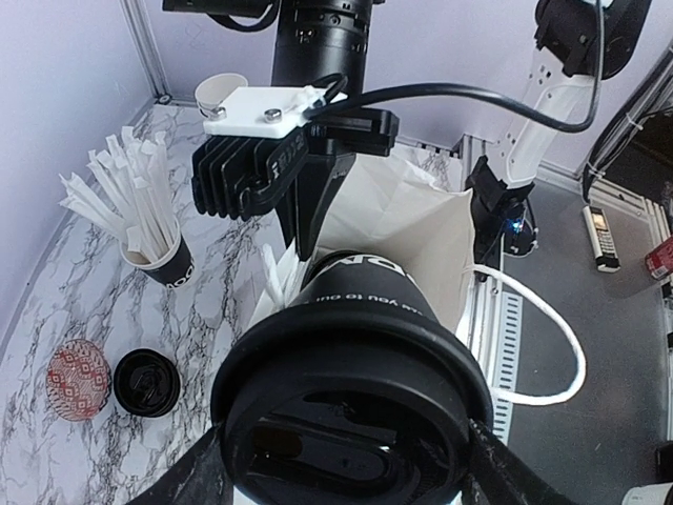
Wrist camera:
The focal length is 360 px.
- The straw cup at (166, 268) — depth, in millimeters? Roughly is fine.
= 427
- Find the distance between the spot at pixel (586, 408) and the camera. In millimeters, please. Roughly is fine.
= 438
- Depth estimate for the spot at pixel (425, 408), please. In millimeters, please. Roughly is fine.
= 74
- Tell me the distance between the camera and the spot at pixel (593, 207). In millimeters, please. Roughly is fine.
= 601
